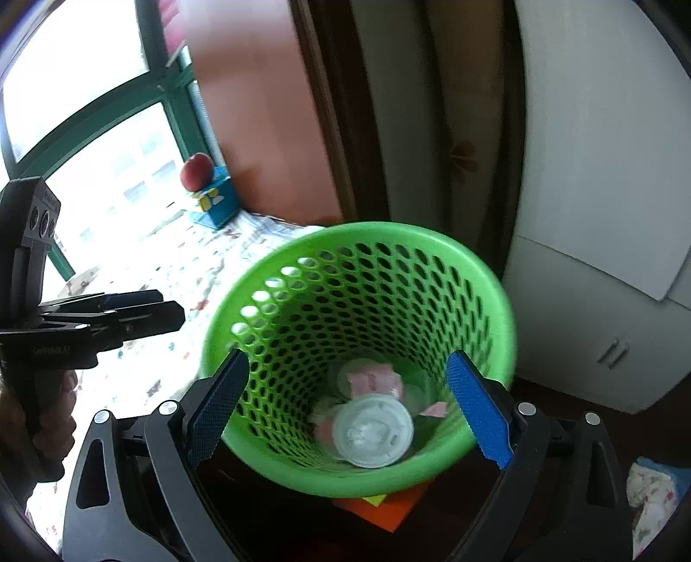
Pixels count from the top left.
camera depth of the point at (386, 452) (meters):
0.264
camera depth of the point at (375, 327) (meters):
0.394
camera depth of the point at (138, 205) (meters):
0.687
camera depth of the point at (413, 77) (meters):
0.369
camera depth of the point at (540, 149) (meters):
0.291
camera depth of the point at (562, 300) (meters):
0.423
